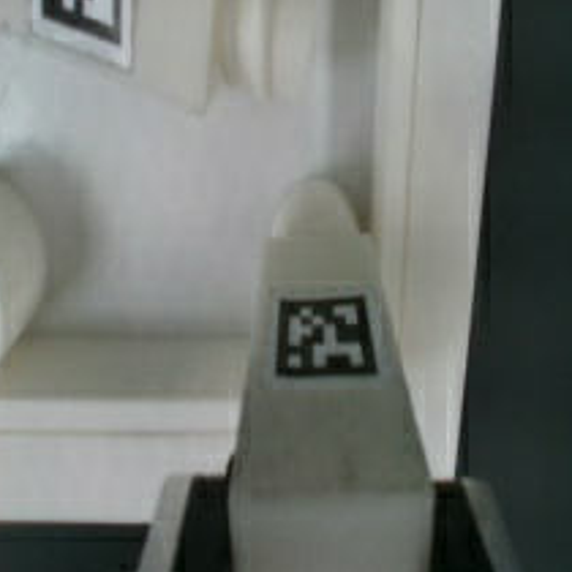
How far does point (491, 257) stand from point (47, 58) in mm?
155

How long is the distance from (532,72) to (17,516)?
0.635 feet

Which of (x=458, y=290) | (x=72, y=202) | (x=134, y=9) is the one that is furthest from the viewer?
(x=72, y=202)

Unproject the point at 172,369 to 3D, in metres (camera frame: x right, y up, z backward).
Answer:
(-0.039, -0.016, -0.150)

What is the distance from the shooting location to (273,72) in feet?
0.379

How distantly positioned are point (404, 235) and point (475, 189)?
2.1 cm

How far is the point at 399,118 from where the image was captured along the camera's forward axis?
0.117 metres

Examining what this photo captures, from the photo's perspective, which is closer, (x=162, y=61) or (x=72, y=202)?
(x=162, y=61)

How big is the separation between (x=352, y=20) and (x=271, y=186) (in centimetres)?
4.0

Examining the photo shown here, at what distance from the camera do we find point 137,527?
188mm

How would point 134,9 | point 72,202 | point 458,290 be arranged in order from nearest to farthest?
point 134,9
point 458,290
point 72,202

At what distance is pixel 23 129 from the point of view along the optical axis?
0.471ft

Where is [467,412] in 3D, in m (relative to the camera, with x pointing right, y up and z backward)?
(0.072, -0.028, -0.170)

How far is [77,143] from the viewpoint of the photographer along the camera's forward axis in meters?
0.145

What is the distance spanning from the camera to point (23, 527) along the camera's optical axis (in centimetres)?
18.9

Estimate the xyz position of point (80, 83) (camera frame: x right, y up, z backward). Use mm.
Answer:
(-66, 37, -140)

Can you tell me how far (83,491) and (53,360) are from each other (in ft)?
0.090

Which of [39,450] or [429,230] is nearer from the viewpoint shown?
[429,230]

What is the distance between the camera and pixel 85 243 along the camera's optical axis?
152 millimetres

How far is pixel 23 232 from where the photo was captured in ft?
0.480

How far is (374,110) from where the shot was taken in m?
0.141

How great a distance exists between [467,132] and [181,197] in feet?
0.300

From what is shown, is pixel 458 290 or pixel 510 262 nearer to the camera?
pixel 458 290
